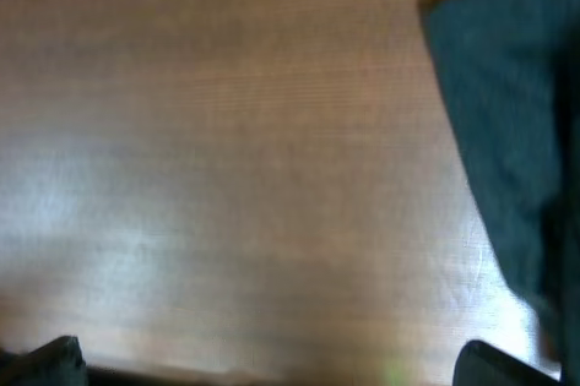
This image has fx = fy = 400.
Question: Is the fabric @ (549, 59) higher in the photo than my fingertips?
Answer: yes

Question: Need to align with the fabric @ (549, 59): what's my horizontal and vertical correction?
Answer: 11.6 cm right, 6.1 cm up

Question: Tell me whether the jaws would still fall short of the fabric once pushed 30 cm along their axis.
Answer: no

